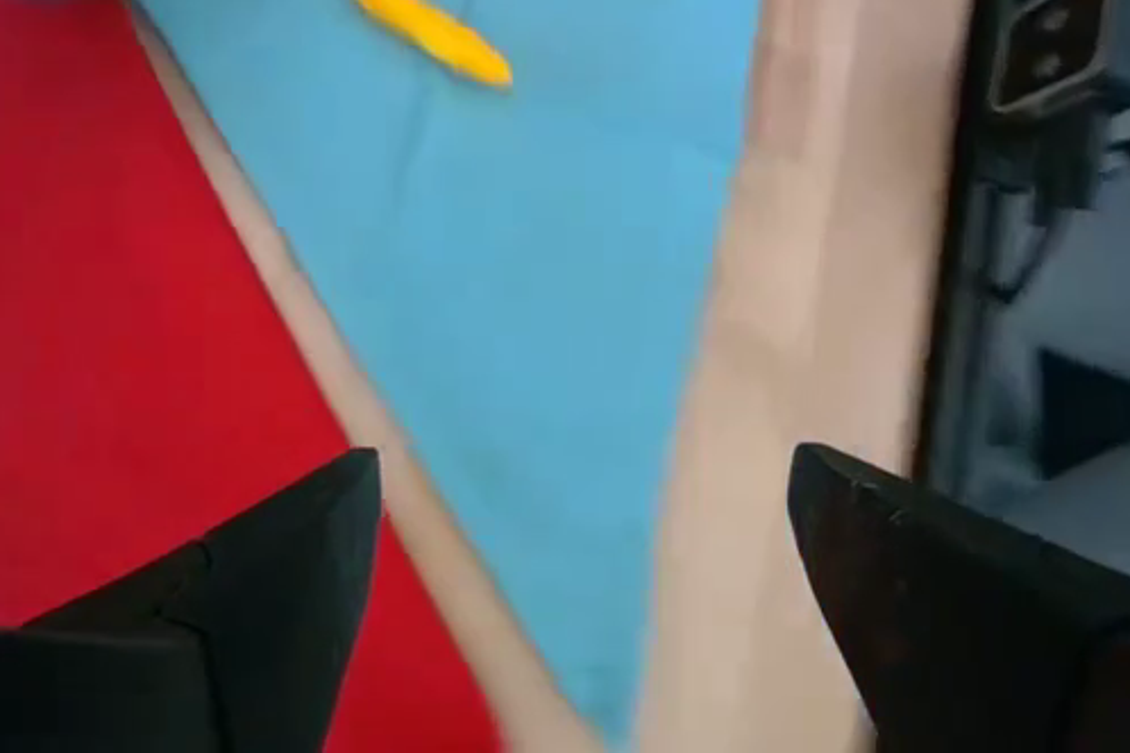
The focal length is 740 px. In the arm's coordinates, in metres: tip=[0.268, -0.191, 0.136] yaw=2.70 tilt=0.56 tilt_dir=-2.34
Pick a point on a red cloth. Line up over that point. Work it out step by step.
Red cloth: pixel (48, 402)
Going straight down, the gripper lands at: (451, 482)
Error right in the image ≈ -0.126 m
Error up in the image ≈ 0.023 m
Image right, in the arm's axes = (cos(yaw), sin(yaw)) = (cos(2.70), sin(2.70)) = (-0.904, 0.427)
Image up, in the arm's axes = (-sin(yaw), cos(yaw)) = (-0.427, -0.904)
Move = error right × image right + error up × image up = -0.126 × (-0.904, 0.427) + 0.023 × (-0.427, -0.904) = (0.104, -0.075) m
Goal = tip + move = (0.268, -0.191) + (0.104, -0.075) = (0.372, -0.266) m
Distance to move = √(0.104² + (-0.075)²) = 0.128 m
Lined up to begin with (within 0.02 m)? 0.128 ≥ 0.02, so no
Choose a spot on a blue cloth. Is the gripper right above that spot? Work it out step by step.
Blue cloth: pixel (498, 216)
Going straight down, the gripper lands at: (451, 482)
Error right in the image ≈ 0.015 m
Error up in the image ≈ 0.091 m
Image right, in the arm's axes = (cos(yaw), sin(yaw)) = (cos(2.70), sin(2.70)) = (-0.904, 0.427)
Image up, in the arm's axes = (-sin(yaw), cos(yaw)) = (-0.427, -0.904)
Move = error right × image right + error up × image up = 0.015 × (-0.904, 0.427) + 0.091 × (-0.427, -0.904) = (-0.052, -0.076) m
Goal = tip + move = (0.268, -0.191) + (-0.052, -0.076) = (0.216, -0.267) m
Distance to move = √((-0.052)² + (-0.076)²) = 0.092 m
Lined up (within 0.02 m)? 0.092 ≥ 0.02, so no
